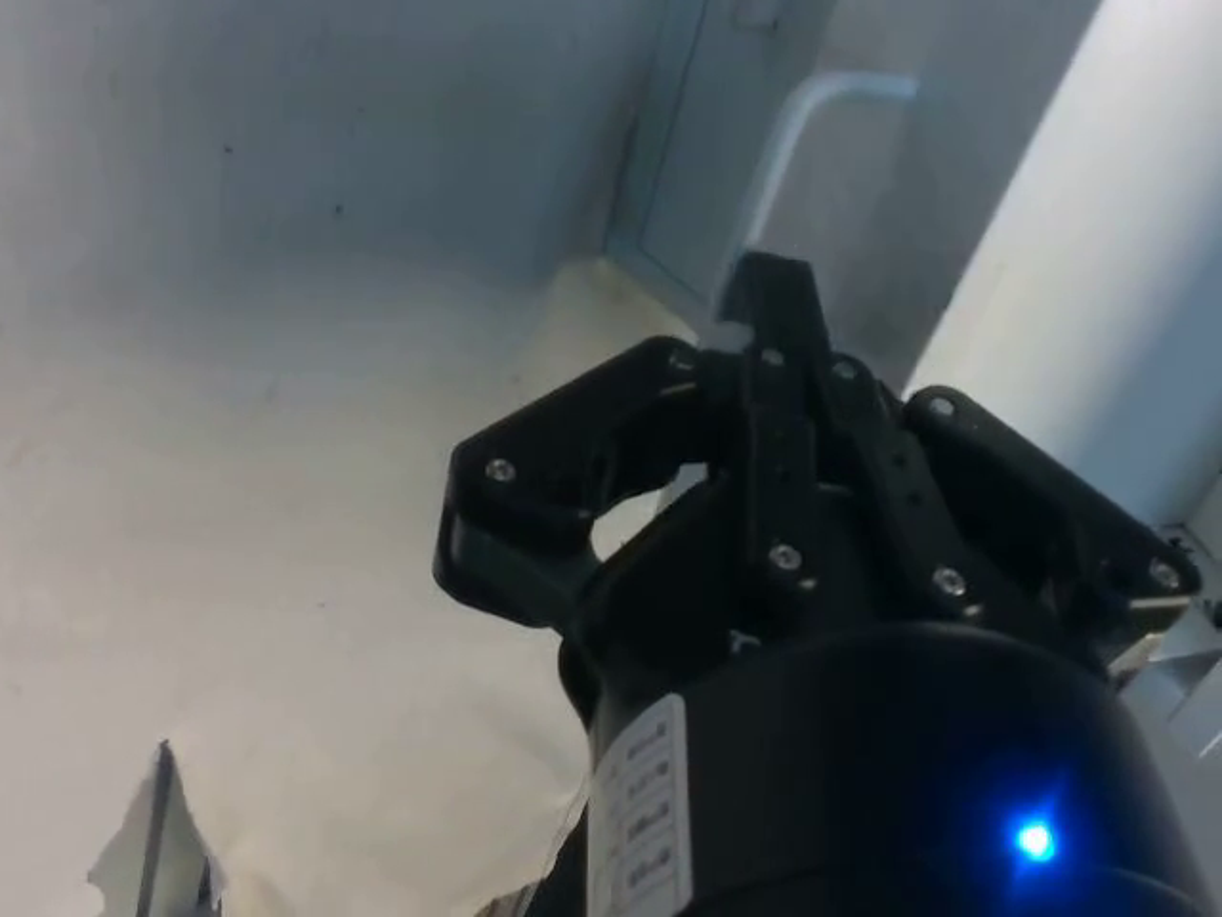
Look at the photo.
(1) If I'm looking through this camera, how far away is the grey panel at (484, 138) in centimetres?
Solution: Depth: 48.1 cm.
